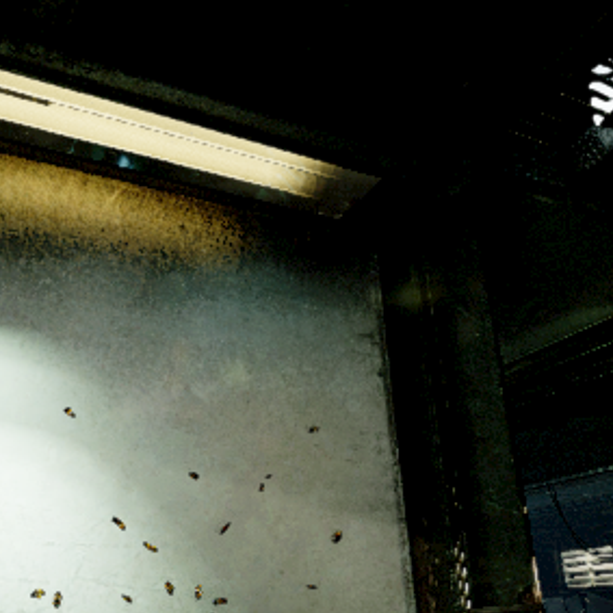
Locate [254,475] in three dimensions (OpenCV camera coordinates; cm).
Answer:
(-14, 44, 177)

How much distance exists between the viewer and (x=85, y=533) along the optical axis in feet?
4.96

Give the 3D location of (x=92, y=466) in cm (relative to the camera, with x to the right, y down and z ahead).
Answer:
(-50, 37, 158)

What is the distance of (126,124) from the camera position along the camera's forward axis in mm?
1805

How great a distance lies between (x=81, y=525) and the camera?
1515 millimetres

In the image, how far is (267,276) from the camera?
80.0 inches

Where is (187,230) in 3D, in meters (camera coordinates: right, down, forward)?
(-0.34, -0.21, 1.96)

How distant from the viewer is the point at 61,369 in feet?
5.35

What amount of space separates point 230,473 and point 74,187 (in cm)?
85

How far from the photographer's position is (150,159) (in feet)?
6.30

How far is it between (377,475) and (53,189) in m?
1.17

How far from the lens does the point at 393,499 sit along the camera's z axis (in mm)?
1944

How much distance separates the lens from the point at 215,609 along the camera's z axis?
1585mm

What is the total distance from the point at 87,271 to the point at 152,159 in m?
0.38

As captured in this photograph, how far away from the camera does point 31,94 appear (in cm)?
162

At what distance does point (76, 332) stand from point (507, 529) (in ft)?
4.59
